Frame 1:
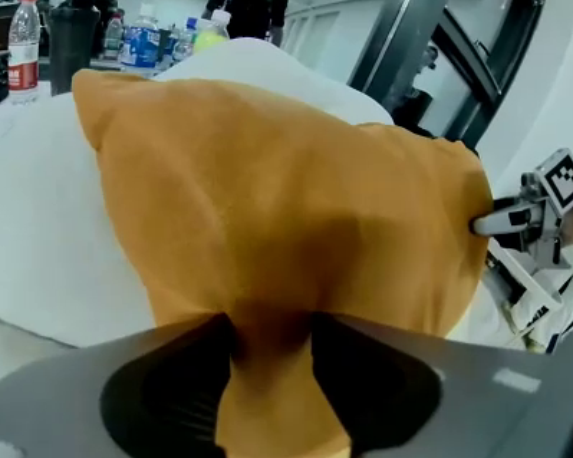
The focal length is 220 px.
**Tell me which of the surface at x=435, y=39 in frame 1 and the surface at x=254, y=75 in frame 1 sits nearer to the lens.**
In the depth comparison of the surface at x=435, y=39 in frame 1 and the surface at x=254, y=75 in frame 1, the closer one is the surface at x=254, y=75 in frame 1.

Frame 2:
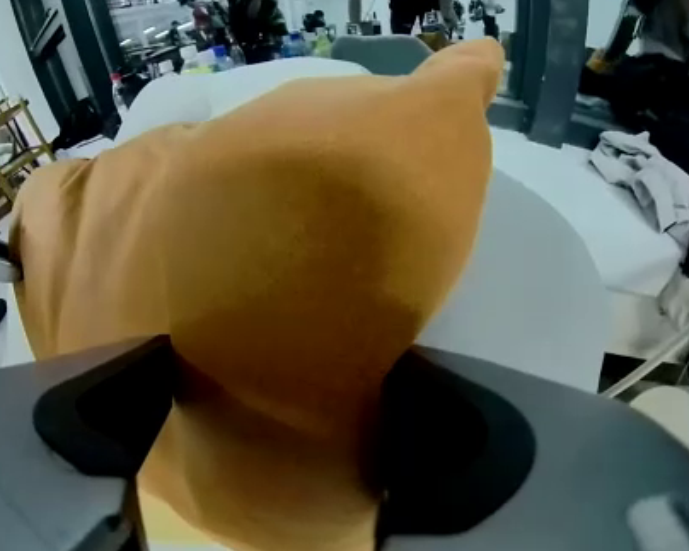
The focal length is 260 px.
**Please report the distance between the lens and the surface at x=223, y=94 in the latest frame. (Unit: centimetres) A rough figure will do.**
From the lens, the surface at x=223, y=94 in the latest frame is about 22 centimeters away.

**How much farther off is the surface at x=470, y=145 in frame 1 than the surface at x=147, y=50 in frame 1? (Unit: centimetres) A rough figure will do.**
From the camera, the surface at x=470, y=145 in frame 1 is more distant than the surface at x=147, y=50 in frame 1 by 87 centimeters.

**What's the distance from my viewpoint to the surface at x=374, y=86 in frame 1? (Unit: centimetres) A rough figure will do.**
The image puts the surface at x=374, y=86 in frame 1 at a depth of 72 centimeters.

